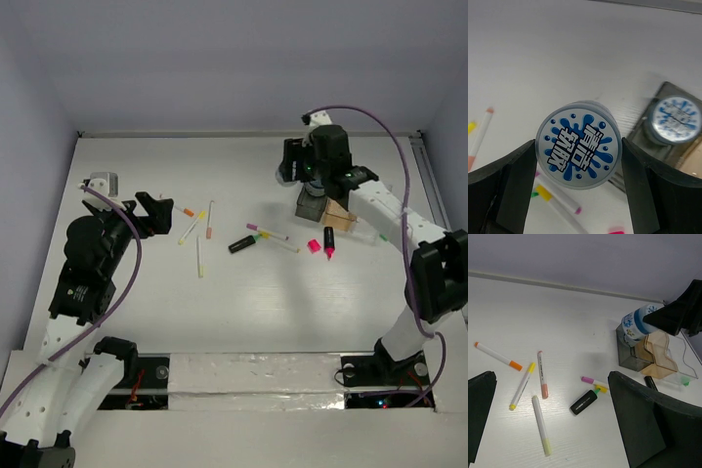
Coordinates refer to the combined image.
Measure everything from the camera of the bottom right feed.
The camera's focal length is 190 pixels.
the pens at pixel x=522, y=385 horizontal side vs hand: Left.
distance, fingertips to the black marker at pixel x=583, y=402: 322 mm.
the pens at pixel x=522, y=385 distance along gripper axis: 133 mm.
